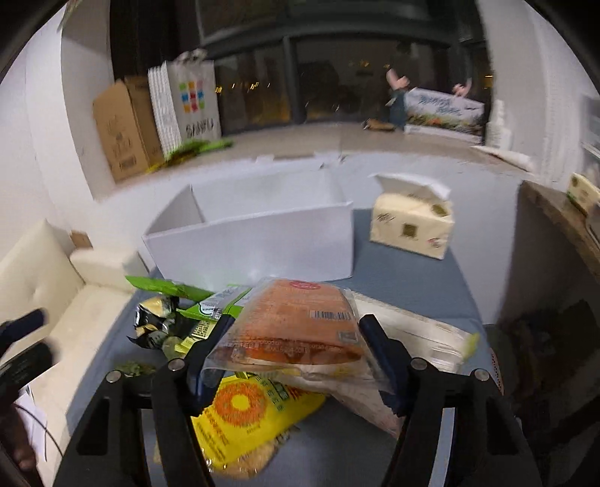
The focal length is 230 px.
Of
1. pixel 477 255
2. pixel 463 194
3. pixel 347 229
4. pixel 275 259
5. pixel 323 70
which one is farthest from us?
pixel 323 70

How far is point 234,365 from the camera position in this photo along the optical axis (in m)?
0.071

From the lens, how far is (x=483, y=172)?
354 mm

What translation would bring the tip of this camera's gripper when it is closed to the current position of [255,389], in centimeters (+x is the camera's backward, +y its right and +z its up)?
(-5.5, -3.7, -8.2)

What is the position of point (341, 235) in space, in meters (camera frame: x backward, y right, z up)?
(-0.278, 0.056, 0.029)

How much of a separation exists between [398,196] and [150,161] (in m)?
0.812

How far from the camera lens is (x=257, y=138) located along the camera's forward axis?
709 mm

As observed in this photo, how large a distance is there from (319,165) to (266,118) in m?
0.673

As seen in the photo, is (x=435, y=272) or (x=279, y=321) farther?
(x=435, y=272)

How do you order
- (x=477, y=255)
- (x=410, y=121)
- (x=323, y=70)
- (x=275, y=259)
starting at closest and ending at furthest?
(x=275, y=259), (x=477, y=255), (x=410, y=121), (x=323, y=70)

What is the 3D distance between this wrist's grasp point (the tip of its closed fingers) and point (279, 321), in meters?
0.041

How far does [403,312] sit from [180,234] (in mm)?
275

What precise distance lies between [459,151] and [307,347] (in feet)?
1.980

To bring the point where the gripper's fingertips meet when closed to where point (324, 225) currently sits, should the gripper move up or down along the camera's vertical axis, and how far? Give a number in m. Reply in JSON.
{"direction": "up", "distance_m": 0.076}

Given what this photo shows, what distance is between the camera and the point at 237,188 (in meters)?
0.435

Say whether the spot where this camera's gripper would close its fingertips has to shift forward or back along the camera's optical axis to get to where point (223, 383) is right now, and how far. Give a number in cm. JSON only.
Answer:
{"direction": "forward", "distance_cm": 6.0}

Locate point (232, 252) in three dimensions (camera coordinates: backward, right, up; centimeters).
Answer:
(-28.7, -8.1, 0.9)

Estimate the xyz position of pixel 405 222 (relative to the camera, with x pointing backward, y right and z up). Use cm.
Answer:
(-32.4, 16.9, 5.6)

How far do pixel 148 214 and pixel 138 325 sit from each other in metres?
0.515

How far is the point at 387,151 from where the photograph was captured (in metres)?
0.407

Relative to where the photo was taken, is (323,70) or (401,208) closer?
(401,208)

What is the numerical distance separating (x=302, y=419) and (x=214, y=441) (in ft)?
0.292

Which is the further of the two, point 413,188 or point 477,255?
point 477,255

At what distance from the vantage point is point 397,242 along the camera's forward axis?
13.85 inches

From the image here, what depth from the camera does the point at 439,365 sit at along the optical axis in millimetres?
165

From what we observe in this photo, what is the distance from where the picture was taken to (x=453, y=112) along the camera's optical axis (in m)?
0.499

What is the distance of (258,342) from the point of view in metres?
0.078
